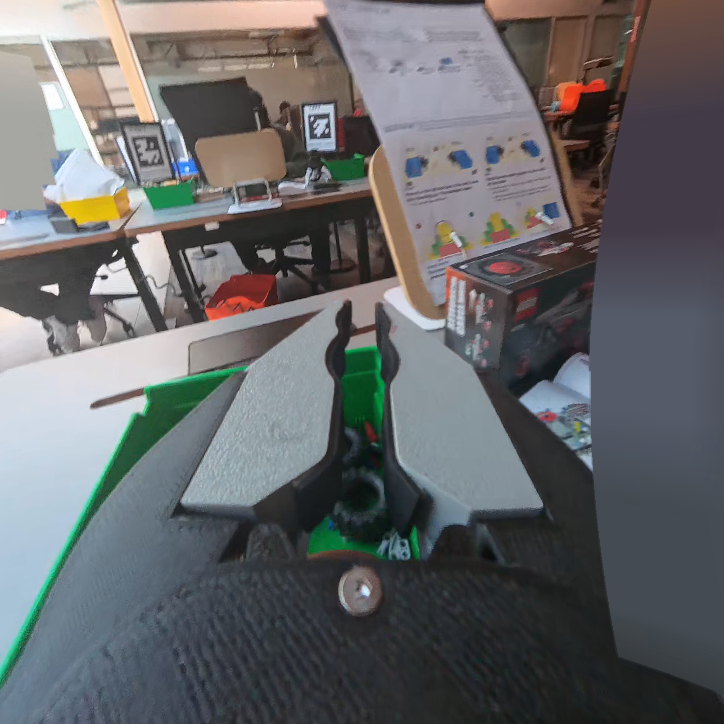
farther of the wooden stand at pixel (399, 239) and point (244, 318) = point (244, 318)
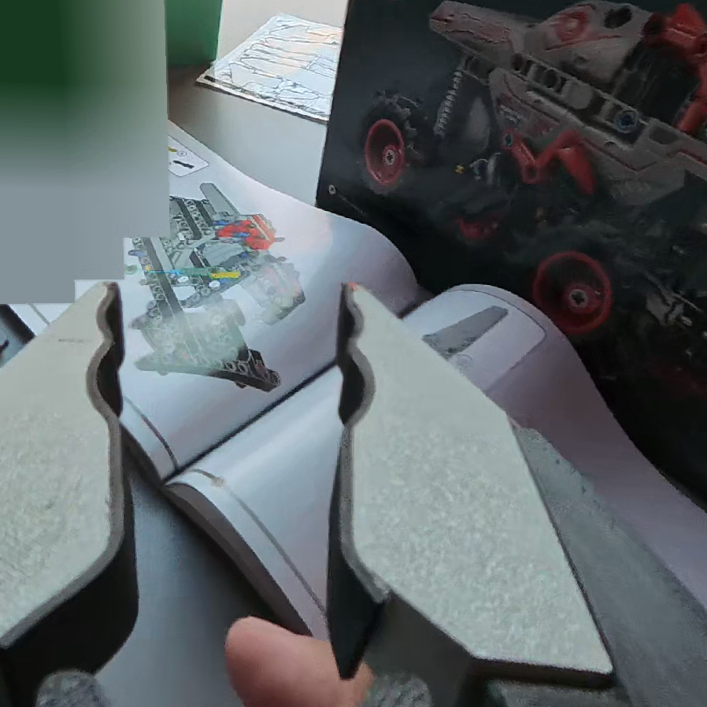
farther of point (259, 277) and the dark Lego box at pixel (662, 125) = point (259, 277)
